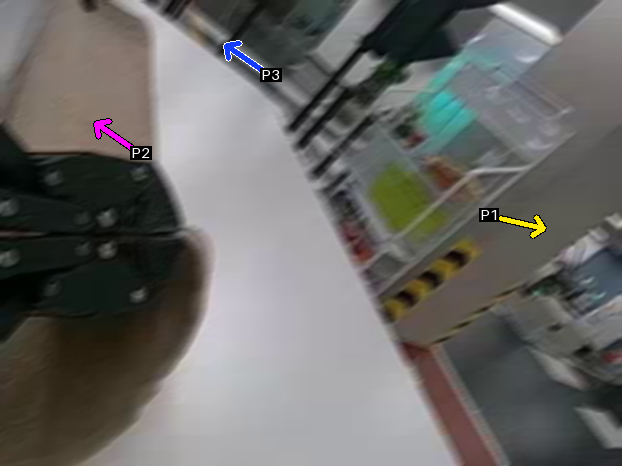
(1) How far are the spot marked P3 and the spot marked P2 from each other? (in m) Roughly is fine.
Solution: Roughly 1.9 m in a straight line.
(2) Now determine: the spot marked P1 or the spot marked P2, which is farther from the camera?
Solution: Farther: the spot marked P1
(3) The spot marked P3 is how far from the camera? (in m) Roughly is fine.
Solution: It's roughly 2.2 m from the lens.
